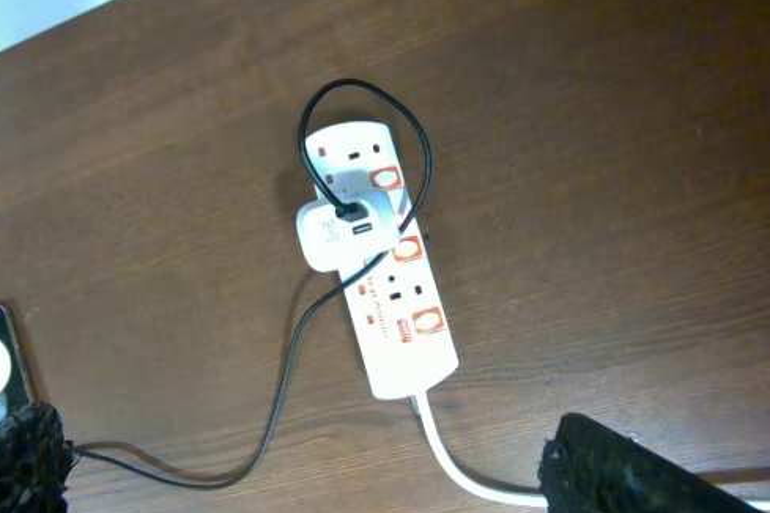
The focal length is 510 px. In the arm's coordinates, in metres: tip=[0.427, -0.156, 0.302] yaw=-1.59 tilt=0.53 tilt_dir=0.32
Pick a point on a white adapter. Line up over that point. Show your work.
White adapter: pixel (396, 304)
Where the gripper would land: (389, 323)
Error right in the picture: about 0.005 m
Error up in the picture: about 0.014 m
Picture right, in the arm's axes = (cos(yaw), sin(yaw)) = (cos(-1.59), sin(-1.59)) = (-0.019, -1.000)
Picture up, in the arm's axes = (-sin(yaw), cos(yaw)) = (1.000, -0.019)
Move = error right * picture right + error up * picture up = 0.005 * (-0.019, -1.000) + 0.014 * (1.000, -0.019) = (0.014, -0.005) m
New position = tip + move = (0.427, -0.156) + (0.014, -0.005) = (0.441, -0.161) m
Distance to move = sqrt(0.014^2 + (-0.005)^2) = 0.015 m
Lined up to begin with (within 0.02 m)? 0.015 < 0.02, so yes
